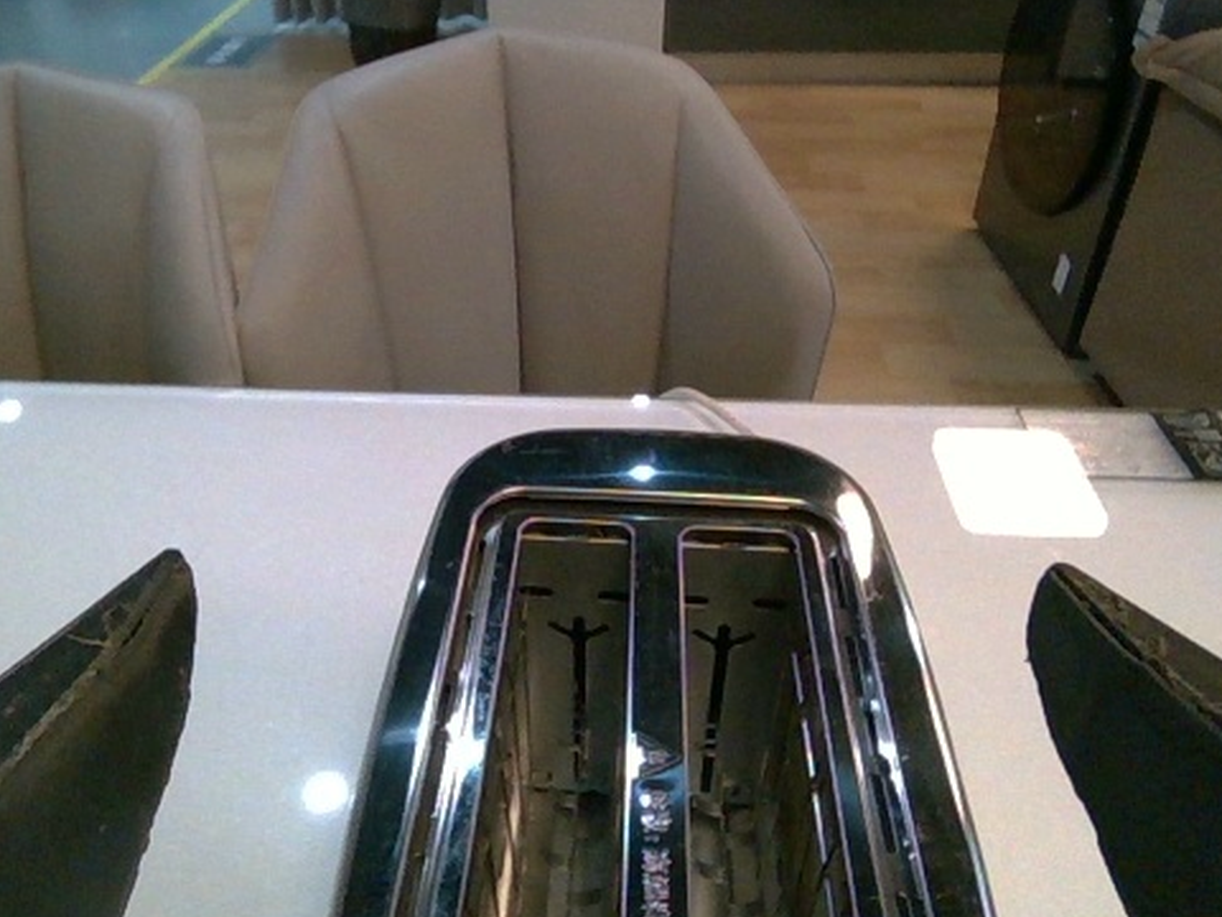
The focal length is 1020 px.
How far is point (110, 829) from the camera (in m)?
0.083
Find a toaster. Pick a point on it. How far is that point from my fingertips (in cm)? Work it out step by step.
Where the fingertips would meet: at (606, 592), depth ≈ 10.0 cm
Toaster: at (655, 737), depth ≈ 26.8 cm
Forward = object depth - fingertip depth = 26.8 - 10.0 = 16.8 cm
Right of the fingertips ≈ 2.6 cm
Down from the fingertips ≈ 7.6 cm
Distance = sqrt(forward^2 + right^2 + down^2) = sqrt(16.8^2 + 2.6^2 + 7.6^2) = 18.6 cm
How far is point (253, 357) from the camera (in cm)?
79.7
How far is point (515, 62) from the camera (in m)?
0.875
